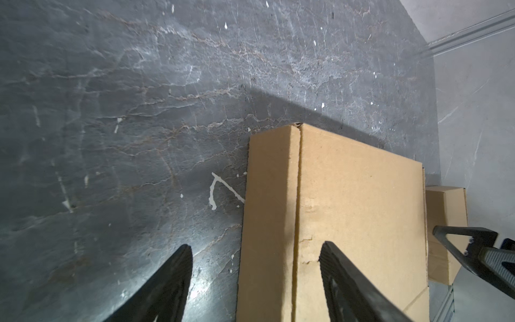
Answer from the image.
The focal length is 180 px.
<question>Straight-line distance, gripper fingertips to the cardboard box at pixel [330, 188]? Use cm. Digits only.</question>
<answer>6.7</answer>
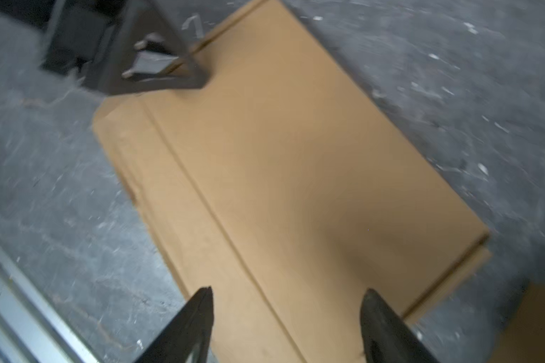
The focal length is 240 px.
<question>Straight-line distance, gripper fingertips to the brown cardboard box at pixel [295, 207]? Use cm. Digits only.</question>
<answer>10.0</answer>
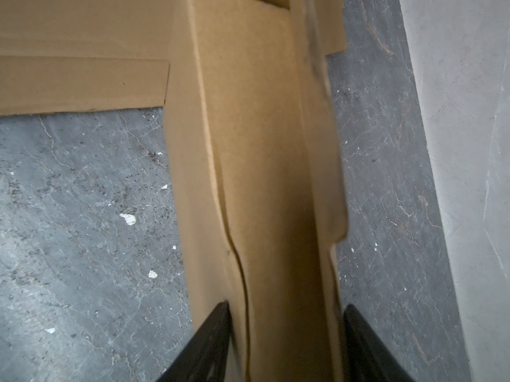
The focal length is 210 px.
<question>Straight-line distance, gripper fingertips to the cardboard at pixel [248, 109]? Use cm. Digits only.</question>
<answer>8.1</answer>
